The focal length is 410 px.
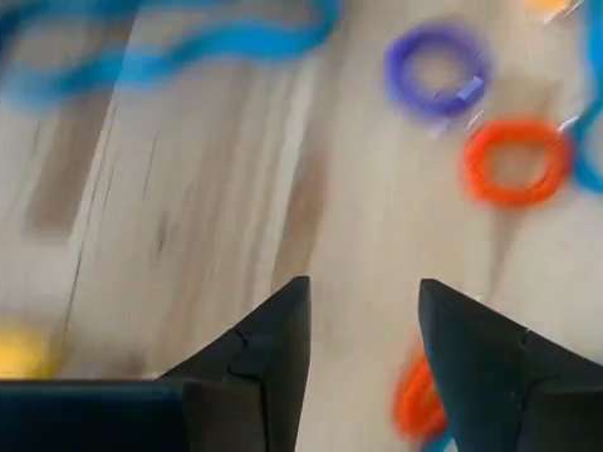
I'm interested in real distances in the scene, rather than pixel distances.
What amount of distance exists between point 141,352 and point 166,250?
4.4 centimetres

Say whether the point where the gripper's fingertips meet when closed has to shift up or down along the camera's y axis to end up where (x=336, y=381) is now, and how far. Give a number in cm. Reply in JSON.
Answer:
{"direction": "down", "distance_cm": 5.0}

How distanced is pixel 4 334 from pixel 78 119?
0.304 ft

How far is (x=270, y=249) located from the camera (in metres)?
0.186

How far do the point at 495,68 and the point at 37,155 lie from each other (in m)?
0.224

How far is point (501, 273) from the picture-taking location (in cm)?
19.5

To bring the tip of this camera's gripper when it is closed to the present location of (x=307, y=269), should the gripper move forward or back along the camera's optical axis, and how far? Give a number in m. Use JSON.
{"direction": "forward", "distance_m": 0.078}

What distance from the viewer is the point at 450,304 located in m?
0.084

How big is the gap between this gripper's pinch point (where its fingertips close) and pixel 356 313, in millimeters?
81

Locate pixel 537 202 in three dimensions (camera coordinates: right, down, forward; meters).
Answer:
(0.119, -0.012, 0.198)

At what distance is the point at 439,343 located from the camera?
86 mm

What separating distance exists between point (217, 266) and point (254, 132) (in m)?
0.064

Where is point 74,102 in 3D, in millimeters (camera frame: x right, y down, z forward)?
(-100, -55, 186)

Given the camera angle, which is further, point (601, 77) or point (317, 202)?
point (601, 77)

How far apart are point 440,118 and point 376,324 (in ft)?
0.348

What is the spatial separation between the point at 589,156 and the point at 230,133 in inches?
7.40

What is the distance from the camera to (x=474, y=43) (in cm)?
20.9

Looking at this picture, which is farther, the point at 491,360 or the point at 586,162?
the point at 586,162

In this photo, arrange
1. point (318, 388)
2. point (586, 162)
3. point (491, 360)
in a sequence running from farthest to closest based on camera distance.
1. point (586, 162)
2. point (318, 388)
3. point (491, 360)

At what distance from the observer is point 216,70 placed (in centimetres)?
19.4

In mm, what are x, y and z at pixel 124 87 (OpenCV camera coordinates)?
(-80, -63, 189)

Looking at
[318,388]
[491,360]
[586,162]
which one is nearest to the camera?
[491,360]

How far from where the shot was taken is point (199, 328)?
17.9 centimetres

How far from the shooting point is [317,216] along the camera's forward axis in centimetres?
19.0

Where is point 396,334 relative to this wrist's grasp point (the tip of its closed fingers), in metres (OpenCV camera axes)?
(0.028, 0.031, 0.078)

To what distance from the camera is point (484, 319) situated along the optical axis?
0.249 feet

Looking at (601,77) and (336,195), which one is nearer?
(336,195)
